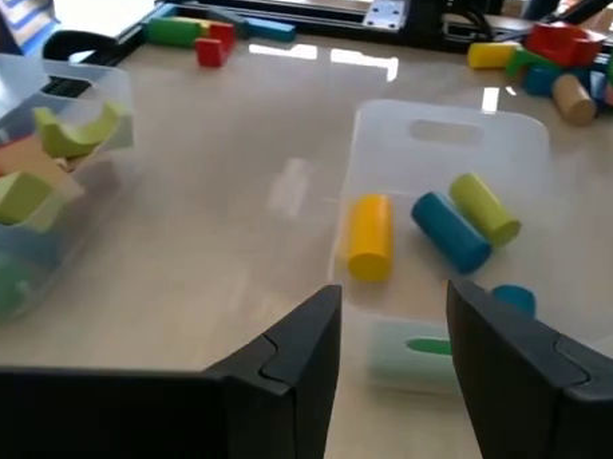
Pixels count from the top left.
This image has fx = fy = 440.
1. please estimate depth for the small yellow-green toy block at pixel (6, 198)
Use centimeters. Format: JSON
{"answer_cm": 25.4}
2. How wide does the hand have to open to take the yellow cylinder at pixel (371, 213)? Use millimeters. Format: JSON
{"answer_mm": 30}
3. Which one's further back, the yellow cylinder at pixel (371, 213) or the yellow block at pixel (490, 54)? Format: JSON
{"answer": "yellow block"}
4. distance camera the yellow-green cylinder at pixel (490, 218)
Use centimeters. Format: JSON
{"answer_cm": 31.1}
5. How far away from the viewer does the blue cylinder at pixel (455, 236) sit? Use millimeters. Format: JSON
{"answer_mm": 297}
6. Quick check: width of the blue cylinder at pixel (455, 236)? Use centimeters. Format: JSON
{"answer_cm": 2.7}
